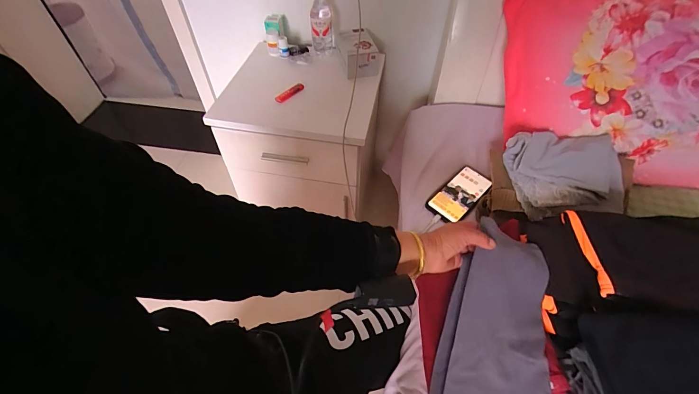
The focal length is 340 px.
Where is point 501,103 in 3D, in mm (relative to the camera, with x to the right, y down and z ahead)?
(380, -234, 843)

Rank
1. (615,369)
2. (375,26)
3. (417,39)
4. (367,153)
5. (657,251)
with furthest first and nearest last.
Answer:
(367,153) → (417,39) → (375,26) → (657,251) → (615,369)

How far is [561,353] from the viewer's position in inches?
20.52

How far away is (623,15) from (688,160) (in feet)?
1.02

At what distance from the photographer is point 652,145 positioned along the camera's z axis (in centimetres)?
66.1

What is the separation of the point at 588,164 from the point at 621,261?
0.21 metres

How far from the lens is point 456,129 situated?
836mm

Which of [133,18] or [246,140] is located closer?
[246,140]

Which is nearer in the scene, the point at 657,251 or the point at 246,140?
the point at 657,251

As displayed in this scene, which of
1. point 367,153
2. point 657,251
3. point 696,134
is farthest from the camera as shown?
point 367,153

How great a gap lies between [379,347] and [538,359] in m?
0.23

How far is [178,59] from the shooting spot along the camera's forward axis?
151.3 cm

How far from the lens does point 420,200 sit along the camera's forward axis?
73.4 centimetres

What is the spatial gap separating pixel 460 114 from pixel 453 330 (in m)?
0.56

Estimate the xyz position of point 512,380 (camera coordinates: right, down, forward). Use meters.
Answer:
(0.231, 0.259, 0.478)

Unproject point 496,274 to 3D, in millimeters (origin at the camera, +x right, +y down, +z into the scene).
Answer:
(225, 118, 516)

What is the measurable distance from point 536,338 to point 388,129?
3.008ft

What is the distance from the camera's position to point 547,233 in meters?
0.54

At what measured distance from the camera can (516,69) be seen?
0.73m

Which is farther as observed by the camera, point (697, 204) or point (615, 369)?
point (697, 204)

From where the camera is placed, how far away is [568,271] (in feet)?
1.67

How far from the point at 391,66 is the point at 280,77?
43.5 cm

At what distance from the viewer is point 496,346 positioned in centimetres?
48.7
